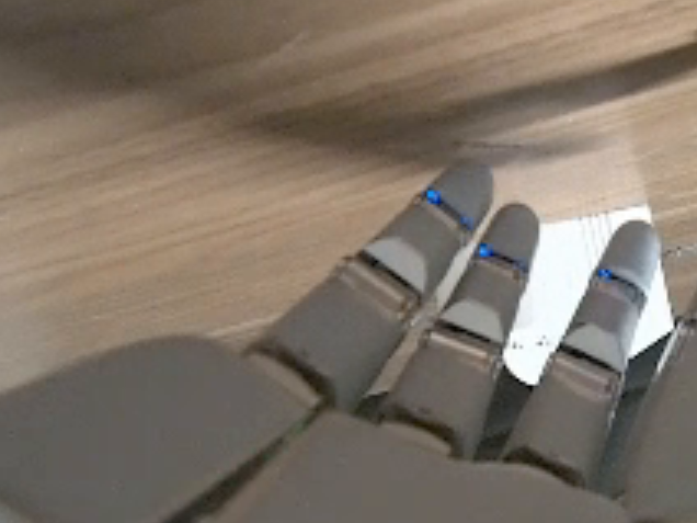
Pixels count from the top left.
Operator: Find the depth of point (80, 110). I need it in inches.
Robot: ~6.3 in
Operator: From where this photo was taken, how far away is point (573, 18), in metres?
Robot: ~0.140 m
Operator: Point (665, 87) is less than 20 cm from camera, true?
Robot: yes
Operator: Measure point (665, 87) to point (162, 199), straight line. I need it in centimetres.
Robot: ~12.6 cm
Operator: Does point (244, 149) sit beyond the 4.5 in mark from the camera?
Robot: yes
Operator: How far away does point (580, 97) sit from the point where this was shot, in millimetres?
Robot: ~172 mm
